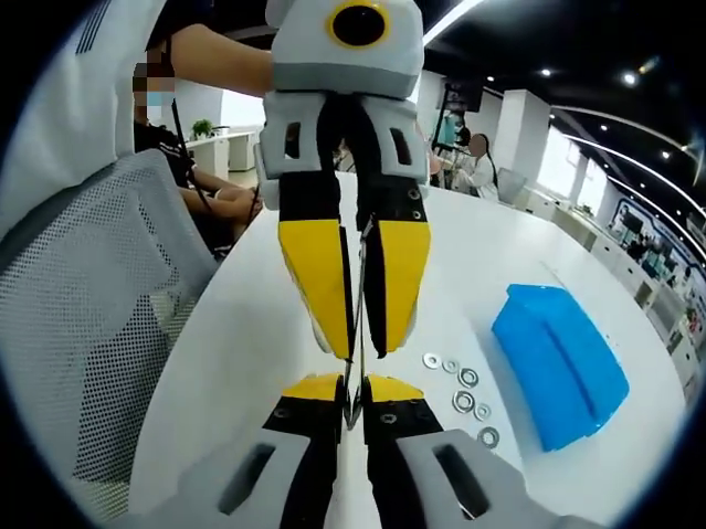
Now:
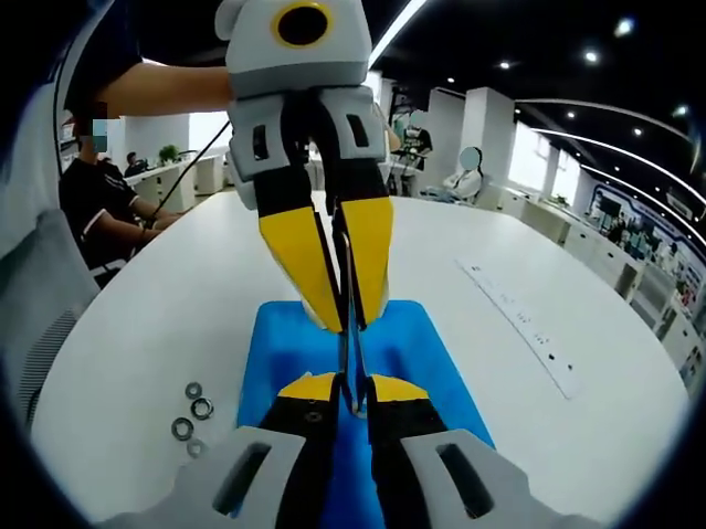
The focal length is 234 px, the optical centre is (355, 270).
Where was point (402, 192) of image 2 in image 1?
[444, 185]
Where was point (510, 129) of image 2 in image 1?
[544, 133]
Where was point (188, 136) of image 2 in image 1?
[220, 112]
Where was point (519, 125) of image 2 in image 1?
[552, 129]
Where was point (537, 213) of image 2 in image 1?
[566, 220]
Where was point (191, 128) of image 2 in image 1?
[223, 105]
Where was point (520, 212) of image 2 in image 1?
[551, 218]
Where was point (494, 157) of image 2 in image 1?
[527, 159]
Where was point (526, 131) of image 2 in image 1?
[558, 137]
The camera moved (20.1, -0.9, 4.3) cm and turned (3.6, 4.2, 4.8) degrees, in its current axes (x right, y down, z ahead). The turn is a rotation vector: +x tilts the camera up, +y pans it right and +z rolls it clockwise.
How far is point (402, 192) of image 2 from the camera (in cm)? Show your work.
In image 1: (444, 185)
Lens distortion: too large to triangulate
Depth by eye ~ 223.1 cm
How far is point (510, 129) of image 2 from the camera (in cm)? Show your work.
In image 1: (544, 133)
Lens distortion: too large to triangulate
Depth by eye ~ 293.0 cm
